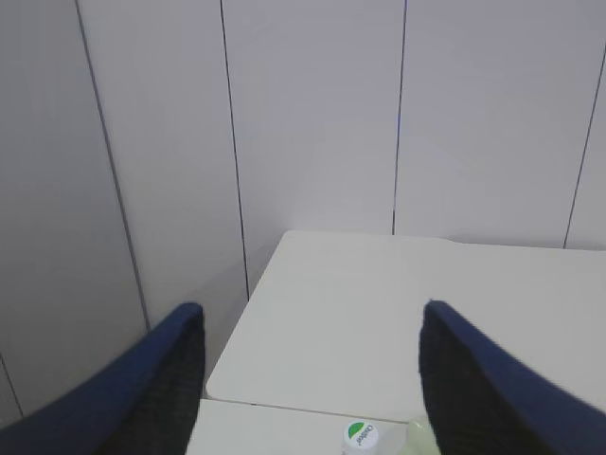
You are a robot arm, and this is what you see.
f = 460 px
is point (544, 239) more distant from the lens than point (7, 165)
Yep.

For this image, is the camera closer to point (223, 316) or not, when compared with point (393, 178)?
Nope.

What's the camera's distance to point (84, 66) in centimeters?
~109.4 cm.

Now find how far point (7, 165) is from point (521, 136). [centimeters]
~106.6 cm.

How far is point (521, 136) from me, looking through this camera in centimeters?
~103.0 cm.

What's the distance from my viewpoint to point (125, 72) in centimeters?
~111.3 cm.

